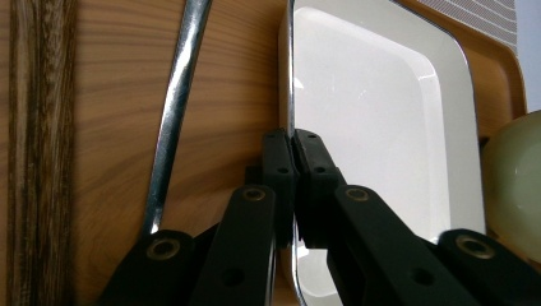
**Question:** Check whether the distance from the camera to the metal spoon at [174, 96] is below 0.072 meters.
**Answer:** No

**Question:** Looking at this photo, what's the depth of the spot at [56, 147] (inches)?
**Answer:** Approximately 3.1 inches

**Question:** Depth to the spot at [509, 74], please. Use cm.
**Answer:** Approximately 25.7 centimeters

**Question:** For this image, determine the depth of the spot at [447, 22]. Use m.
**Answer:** Approximately 0.191 meters

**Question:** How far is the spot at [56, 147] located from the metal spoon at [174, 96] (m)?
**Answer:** Approximately 0.038 meters

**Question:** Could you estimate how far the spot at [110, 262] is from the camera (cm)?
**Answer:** Approximately 8.5 centimeters

